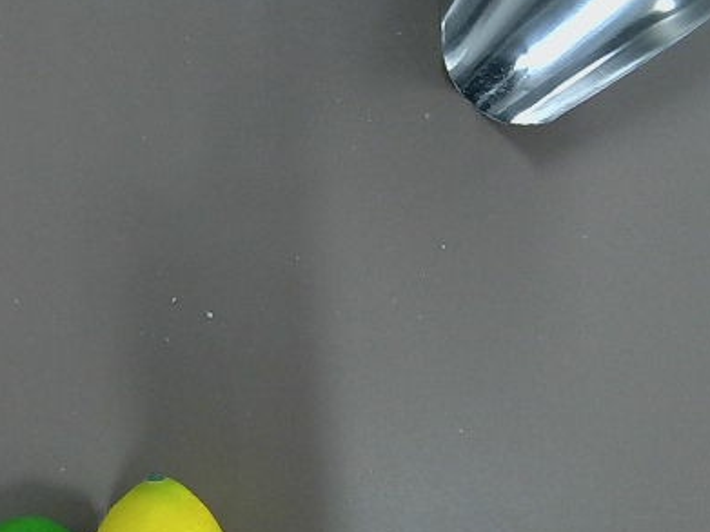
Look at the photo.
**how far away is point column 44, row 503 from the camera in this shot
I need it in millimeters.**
419 millimeters

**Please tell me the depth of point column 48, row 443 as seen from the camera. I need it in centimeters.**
41.9 centimeters

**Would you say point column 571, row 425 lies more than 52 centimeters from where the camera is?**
no

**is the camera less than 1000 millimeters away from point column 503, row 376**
yes

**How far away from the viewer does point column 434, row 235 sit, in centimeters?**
40.9 centimeters

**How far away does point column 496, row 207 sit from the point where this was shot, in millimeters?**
407 millimeters

